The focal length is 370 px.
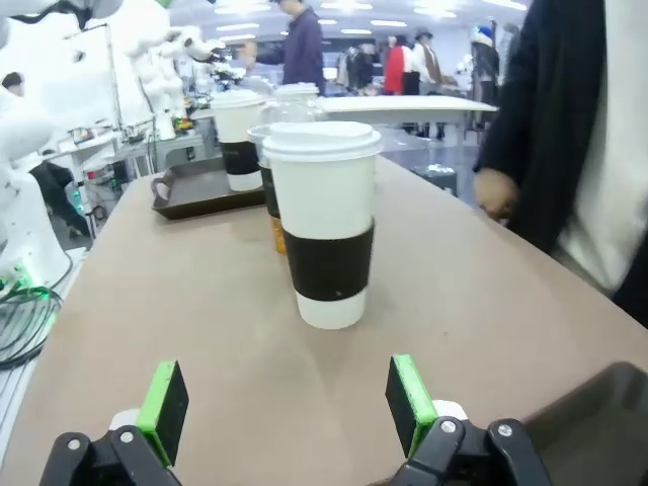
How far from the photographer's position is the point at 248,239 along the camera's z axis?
48.5 centimetres

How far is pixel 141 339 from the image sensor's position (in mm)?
310

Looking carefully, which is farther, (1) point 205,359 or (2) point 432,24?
(2) point 432,24

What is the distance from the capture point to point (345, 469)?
0.198 meters

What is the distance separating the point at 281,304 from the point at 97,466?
284 millimetres

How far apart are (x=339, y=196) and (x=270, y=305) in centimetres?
14.9

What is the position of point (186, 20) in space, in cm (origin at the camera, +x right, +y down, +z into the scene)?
(-224.1, -380.4, 485.4)

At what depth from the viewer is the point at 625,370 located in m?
0.199

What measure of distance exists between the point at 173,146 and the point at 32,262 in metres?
1.727

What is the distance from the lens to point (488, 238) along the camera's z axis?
1.471 ft

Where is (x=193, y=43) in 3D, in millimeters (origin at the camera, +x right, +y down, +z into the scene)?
(-708, -1146, 1683)

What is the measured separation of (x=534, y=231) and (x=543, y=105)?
0.173 metres

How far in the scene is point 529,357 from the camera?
26.3cm

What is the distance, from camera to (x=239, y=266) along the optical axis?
1.384 ft

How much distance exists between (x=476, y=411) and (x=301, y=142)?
0.221 meters

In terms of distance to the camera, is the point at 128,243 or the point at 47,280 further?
the point at 47,280

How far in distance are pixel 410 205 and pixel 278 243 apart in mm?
232

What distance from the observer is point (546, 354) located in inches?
10.33

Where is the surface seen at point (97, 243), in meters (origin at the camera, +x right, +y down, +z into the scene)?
(-0.358, -0.016, 0.505)

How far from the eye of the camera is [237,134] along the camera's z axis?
584mm

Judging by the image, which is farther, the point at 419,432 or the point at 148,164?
the point at 148,164

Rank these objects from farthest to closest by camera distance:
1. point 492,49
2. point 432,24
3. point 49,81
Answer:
1. point 432,24
2. point 492,49
3. point 49,81

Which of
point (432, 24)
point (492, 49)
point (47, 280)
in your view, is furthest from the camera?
point (432, 24)
